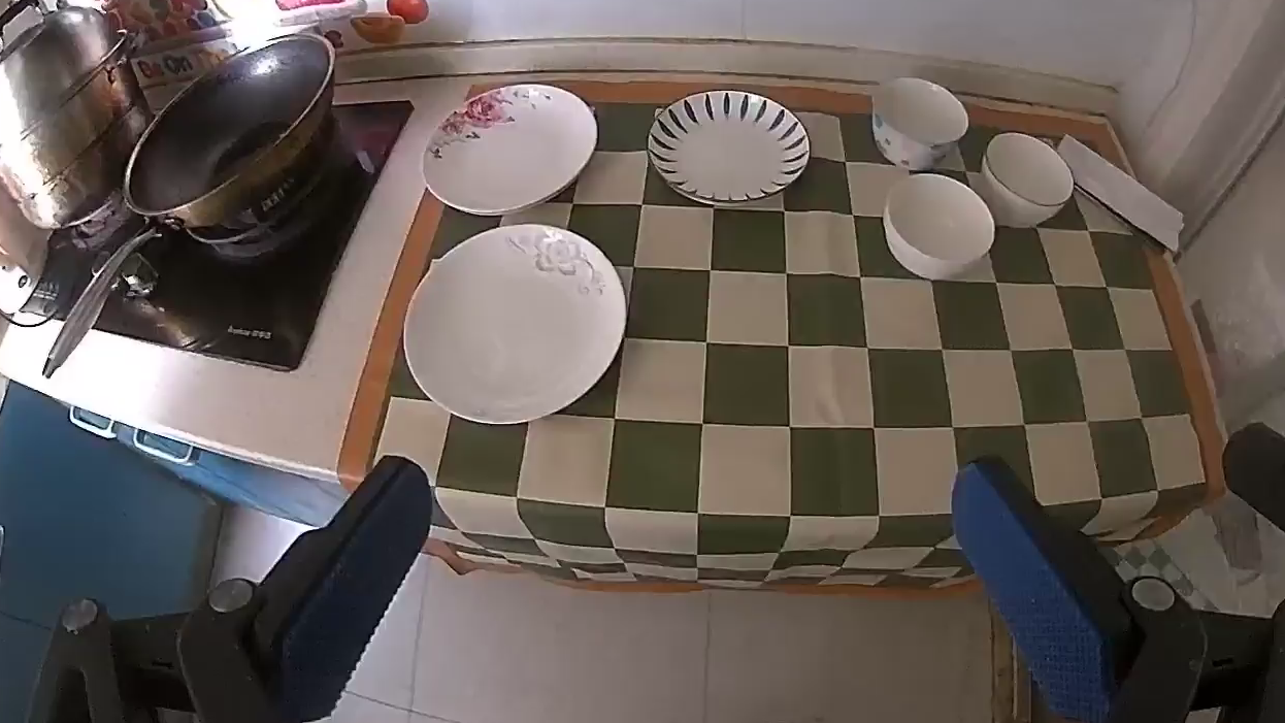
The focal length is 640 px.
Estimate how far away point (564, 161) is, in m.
0.701
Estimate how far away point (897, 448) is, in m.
0.521
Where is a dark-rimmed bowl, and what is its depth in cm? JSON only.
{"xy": [1026, 178], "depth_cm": 67.0}
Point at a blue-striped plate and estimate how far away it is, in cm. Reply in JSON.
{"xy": [729, 145], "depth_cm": 72.6}
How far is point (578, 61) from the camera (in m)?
0.795
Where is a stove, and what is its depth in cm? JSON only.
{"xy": [253, 295], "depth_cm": 60.0}
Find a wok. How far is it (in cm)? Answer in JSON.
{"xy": [231, 136], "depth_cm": 66.5}
